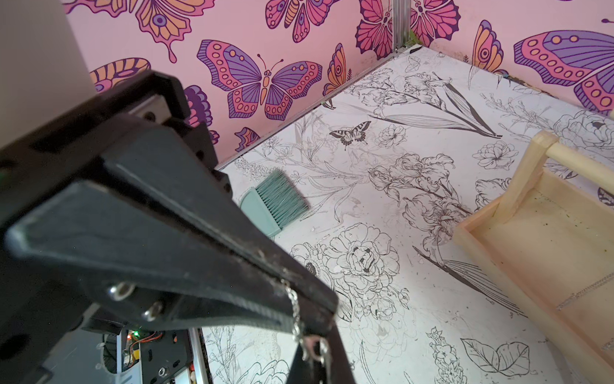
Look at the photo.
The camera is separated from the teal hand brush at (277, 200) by 18.6 inches.
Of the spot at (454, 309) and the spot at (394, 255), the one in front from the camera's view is the spot at (454, 309).
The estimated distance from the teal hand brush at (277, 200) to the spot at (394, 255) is 8.9 inches.
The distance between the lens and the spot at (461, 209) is 14.5 inches.
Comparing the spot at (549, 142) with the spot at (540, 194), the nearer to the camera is the spot at (549, 142).
